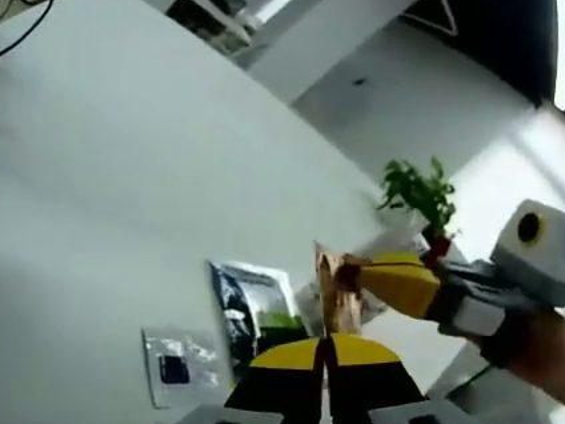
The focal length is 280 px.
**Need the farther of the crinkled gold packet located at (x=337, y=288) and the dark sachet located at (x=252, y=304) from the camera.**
the dark sachet

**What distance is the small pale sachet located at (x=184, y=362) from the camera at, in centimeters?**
It's roughly 19.2 cm from the lens.

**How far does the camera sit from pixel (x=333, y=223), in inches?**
That's 26.1 in.

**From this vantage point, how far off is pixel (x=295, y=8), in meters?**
2.487 m, roughly.

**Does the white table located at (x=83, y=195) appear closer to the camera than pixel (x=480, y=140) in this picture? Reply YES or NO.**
YES

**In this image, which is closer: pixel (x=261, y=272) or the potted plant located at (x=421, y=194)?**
I'd say pixel (x=261, y=272).

